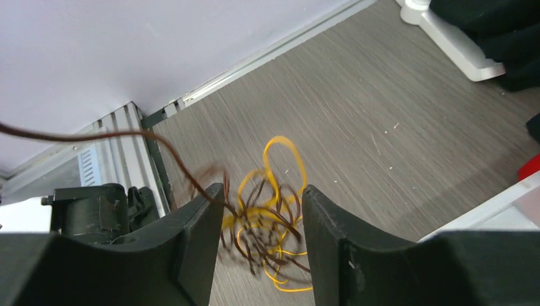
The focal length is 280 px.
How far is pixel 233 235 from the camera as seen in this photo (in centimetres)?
36.8

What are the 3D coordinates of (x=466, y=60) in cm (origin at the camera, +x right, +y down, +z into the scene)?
(28.1, -13.5, 38.3)

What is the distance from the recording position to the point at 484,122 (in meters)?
0.36

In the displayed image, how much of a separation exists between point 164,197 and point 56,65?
283mm

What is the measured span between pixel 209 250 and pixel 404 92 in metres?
0.40

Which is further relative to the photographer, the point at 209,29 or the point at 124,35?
the point at 209,29

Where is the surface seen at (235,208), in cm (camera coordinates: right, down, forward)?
(-4.4, 7.3, 38.5)

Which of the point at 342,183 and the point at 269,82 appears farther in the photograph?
the point at 269,82

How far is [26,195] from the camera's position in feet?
1.65

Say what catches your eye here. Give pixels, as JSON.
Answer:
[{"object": "brown cable", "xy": [108, 134]}]

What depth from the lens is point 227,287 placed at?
13.30 inches

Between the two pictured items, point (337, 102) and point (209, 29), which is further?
point (209, 29)

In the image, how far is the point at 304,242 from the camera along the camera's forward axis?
0.34 metres

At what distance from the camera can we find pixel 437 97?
1.280ft

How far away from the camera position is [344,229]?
0.08 m

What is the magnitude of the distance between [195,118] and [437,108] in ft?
1.25

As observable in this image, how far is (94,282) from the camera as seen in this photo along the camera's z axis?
0.142 ft

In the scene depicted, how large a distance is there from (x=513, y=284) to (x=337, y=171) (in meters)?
0.35
